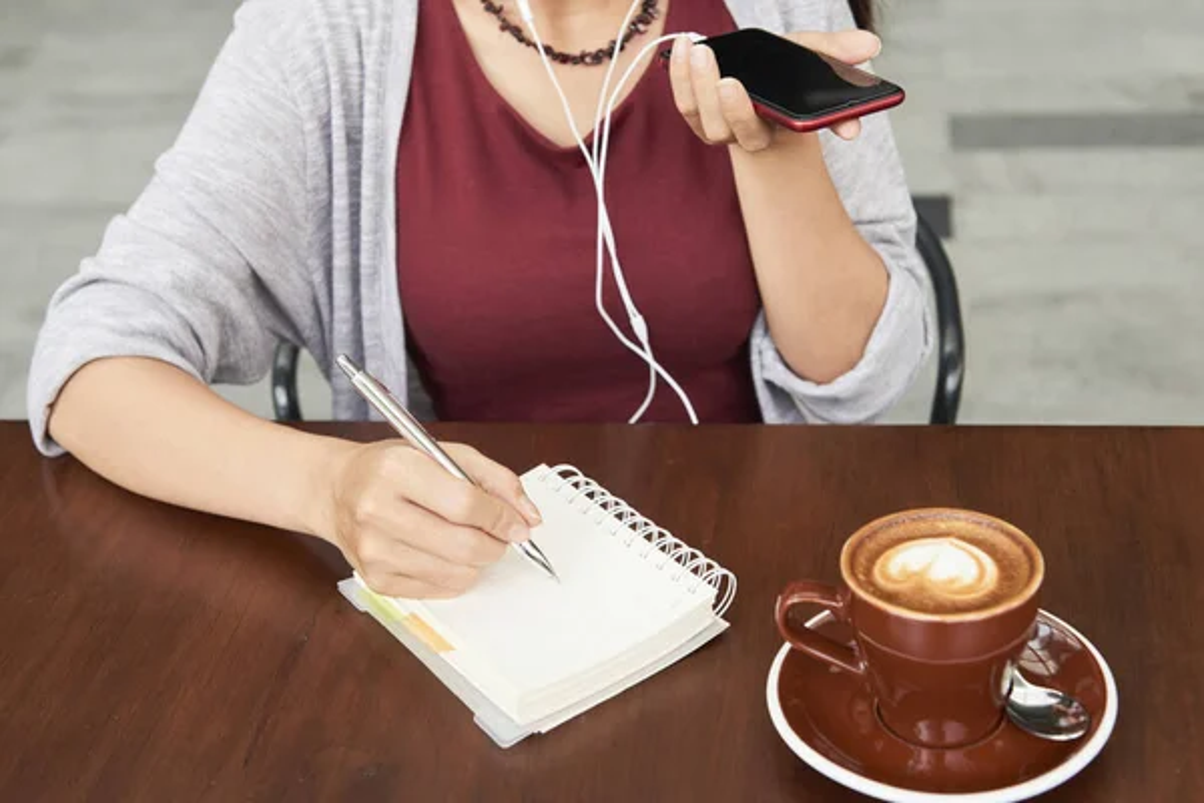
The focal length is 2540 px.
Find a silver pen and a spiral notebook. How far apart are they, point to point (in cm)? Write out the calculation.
Silver pen: pixel (422, 442), depth ≈ 112.5 cm
Spiral notebook: pixel (568, 619), depth ≈ 110.1 cm
Gap in the image plane ≈ 10.0 cm
Depth gap = 112.5 - 110.1 = 2.4 cm
Total distance = √(gap in the image plane² + depth gap²) = √(10.0² + 2.4²) = 10.3 cm
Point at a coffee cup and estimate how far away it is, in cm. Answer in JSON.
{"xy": [928, 619], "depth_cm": 96.9}
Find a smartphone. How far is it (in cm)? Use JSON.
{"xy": [797, 81], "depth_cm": 120.2}
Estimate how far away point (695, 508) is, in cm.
119.8
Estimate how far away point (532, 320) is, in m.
1.418
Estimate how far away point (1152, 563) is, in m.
1.136
